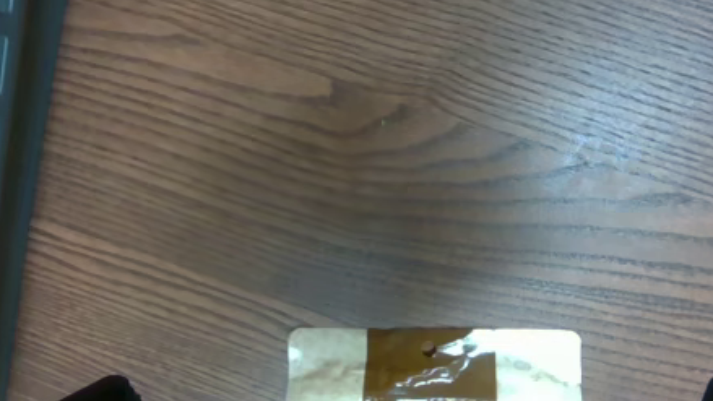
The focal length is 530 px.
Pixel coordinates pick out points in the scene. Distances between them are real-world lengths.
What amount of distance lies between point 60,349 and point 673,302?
34.9 cm

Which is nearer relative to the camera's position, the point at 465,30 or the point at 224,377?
the point at 465,30

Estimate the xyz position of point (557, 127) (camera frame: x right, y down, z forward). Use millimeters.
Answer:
(100, -36, 253)

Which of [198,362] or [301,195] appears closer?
[301,195]

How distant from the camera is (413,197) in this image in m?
0.273

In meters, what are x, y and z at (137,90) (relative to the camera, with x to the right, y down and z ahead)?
(-0.115, -0.058, 0.295)

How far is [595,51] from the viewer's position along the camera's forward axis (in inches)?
9.65

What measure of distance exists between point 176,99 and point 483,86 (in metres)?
0.160

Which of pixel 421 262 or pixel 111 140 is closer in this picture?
pixel 421 262

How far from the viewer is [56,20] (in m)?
0.292

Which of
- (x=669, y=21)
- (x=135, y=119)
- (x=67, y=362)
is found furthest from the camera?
(x=67, y=362)

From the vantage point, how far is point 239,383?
0.309m

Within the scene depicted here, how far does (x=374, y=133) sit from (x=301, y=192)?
0.164 ft

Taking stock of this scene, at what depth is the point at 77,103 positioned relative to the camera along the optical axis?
0.302 metres

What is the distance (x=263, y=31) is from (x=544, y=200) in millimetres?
166

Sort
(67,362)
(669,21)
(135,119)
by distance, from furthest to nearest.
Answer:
(67,362)
(135,119)
(669,21)

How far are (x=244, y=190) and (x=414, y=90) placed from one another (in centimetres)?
10.5

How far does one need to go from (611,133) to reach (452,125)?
0.078 metres

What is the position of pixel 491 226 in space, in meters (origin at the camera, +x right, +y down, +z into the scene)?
(0.070, 0.013, 0.267)

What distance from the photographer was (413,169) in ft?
0.887

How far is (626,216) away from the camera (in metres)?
0.253

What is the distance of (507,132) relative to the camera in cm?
25.9

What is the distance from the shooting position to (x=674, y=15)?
0.774 feet
